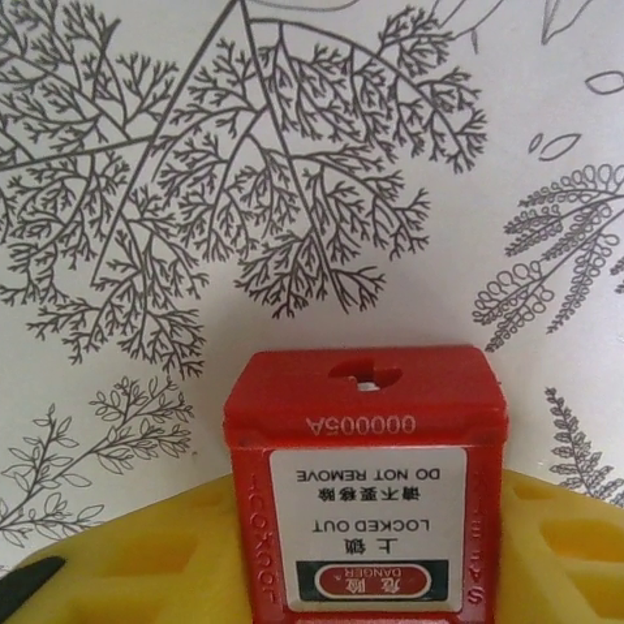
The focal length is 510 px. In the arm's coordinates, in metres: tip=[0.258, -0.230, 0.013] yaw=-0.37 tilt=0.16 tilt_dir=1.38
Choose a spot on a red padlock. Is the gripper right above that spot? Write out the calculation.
Red padlock: pixel (369, 448)
Going straight down, the gripper lands at: (369, 497)
Offset right in the image ≈ 0.001 m
Offset up in the image ≈ 0.023 m
Image right, in the arm's axes = (cos(yaw), sin(yaw)) = (cos(-0.37), sin(-0.37)) = (0.932, -0.362)
Image up, in the arm's axes = (-sin(yaw), cos(yaw)) = (0.362, 0.932)
Move = offset right * image right + offset up * image up = 0.001 * (0.932, -0.362) + 0.023 * (0.362, 0.932) = (0.009, 0.021) m
Target = tip + move = (0.258, -0.230) + (0.009, 0.021) = (0.267, -0.209) m
Distance to move = sqrt(0.009^2 + 0.021^2) = 0.023 m
Lined up (within 0.02 m)? 0.023 >= 0.02, so no
